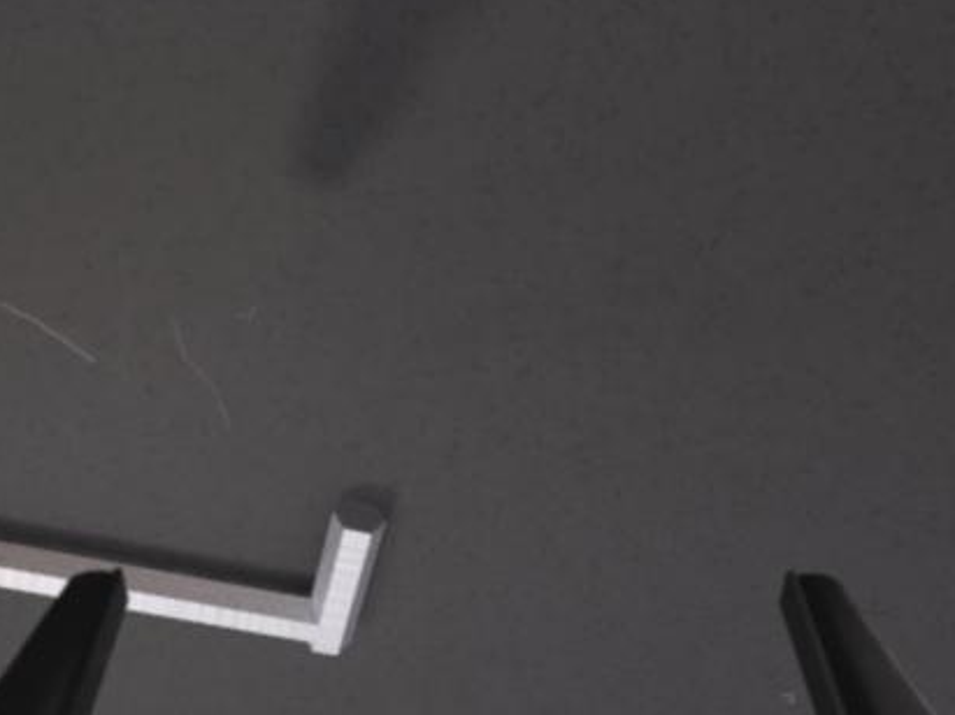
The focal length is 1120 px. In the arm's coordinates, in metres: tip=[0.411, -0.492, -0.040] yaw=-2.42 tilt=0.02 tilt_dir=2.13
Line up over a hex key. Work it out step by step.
Hex key: at (175, 586)
Where the gripper would land: (454, 348)
Error right in the image ≈ -0.050 m
Error up in the image ≈ -0.046 m
Image right, in the arm's axes = (cos(yaw), sin(yaw)) = (cos(-2.42), sin(-2.42)) = (-0.751, -0.661)
Image up, in the arm's axes = (-sin(yaw), cos(yaw)) = (0.661, -0.751)
Move = error right × image right + error up × image up = -0.050 × (-0.751, -0.661) + (-0.046) × (0.661, -0.751) = (0.007, 0.068) m
Target = tip + move = (0.411, -0.492) + (0.007, 0.068) = (0.418, -0.424) m
Length of the move = √(0.007² + 0.068²) = 0.068 m
Already lined up (within 0.02 m)? 0.068 ≥ 0.02, so no
